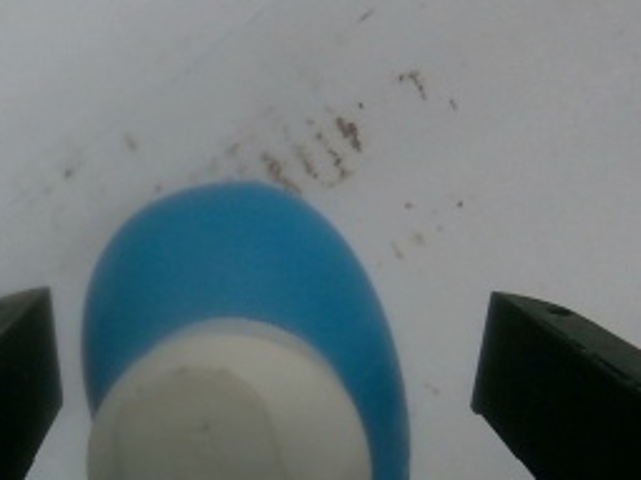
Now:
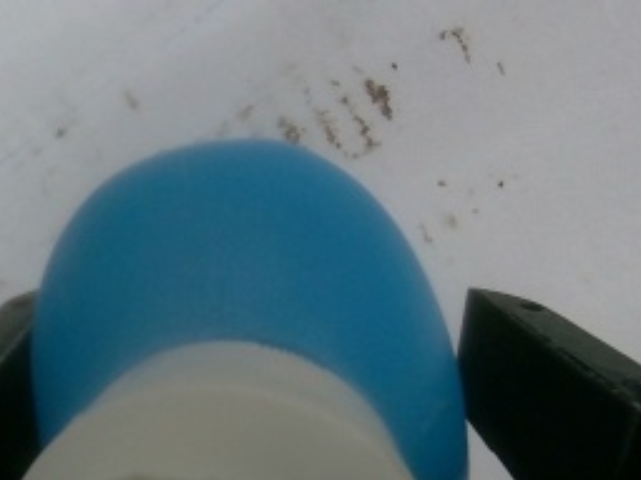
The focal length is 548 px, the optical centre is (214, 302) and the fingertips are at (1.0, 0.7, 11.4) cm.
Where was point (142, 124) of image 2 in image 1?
[140, 163]
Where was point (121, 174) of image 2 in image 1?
[142, 212]
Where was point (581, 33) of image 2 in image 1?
[520, 73]
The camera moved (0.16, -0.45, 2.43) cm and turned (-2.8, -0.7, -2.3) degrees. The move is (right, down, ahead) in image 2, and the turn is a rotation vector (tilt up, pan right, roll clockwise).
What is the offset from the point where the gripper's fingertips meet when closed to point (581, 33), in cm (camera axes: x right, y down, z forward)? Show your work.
Match in image 1: (520, 73)
Lens distortion: small
Without the rotation = (520, 73) rotated by (2.8, 0.7, 2.3) degrees = (545, 52)
Disparity in x = 545 - 581 = -36 px
Pixels from centre = 545 - 214 = 331 px
Depth = (focal length · move right - pixels from centre · move ahead) / disparity = (548 · 0.16 - 331 · 2.43) / (-36) = (87.68 - 804.33) / (-36) = -716.65 / (-36) = 19.9 cm
Right of the camera ≈ 13.5 cm
Down from the camera ≈ -9.9 cm
From the fingertips = (right, down, depth) - fingertips = (13.5, -9.9, 19.9) - (1.0, 0.7, 11.4) = (12.5, -10.6, 8.5) cm
Between the fingers? no
